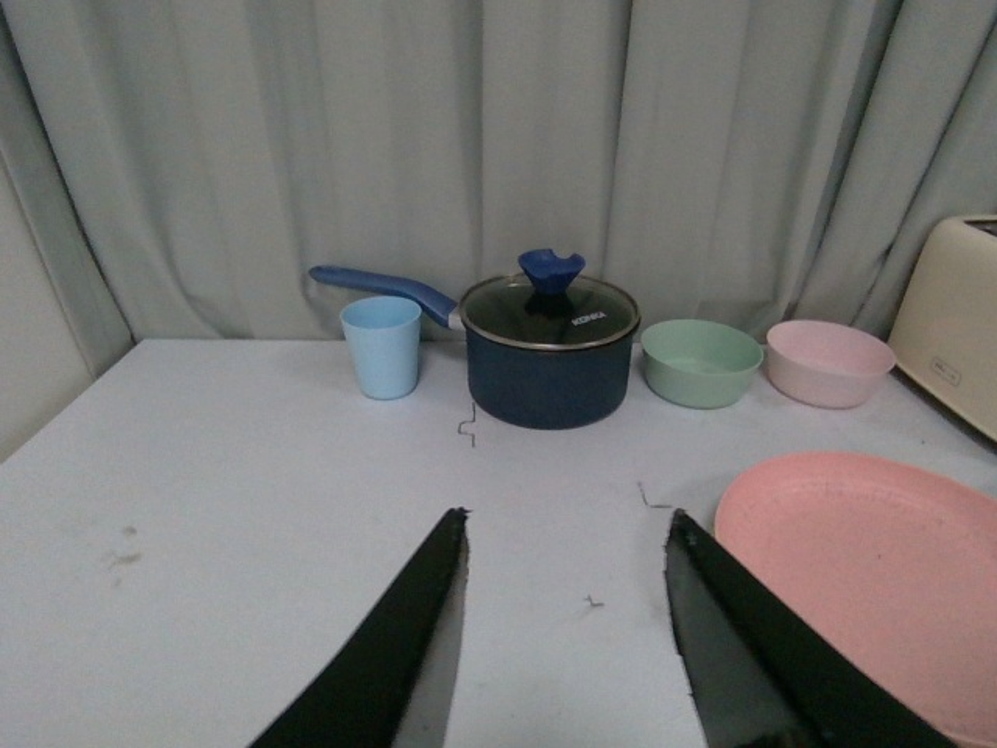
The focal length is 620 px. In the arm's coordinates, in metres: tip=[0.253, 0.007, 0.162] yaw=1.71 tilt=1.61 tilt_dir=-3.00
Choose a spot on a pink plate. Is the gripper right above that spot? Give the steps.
Pink plate: pixel (877, 546)
Spot straight below the gripper: below the picture
Gap right in the picture ≈ 0.262 m
Gap up in the picture ≈ 0.249 m
Picture right, in the arm's axes = (cos(yaw), sin(yaw)) = (cos(1.71), sin(1.71)) = (-0.139, 0.990)
Picture up, in the arm's axes = (-sin(yaw), cos(yaw)) = (-0.990, -0.139)
Move = gap right × picture right + gap up × picture up = 0.262 × (-0.139, 0.990) + 0.249 × (-0.990, -0.139) = (-0.283, 0.225) m
Target = tip + move = (0.253, 0.007) + (-0.283, 0.225) = (-0.030, 0.232) m
Distance to move = √((-0.283)² + 0.225²) = 0.362 m
Lined up (within 0.02 m)? 0.362 ≥ 0.02, so no
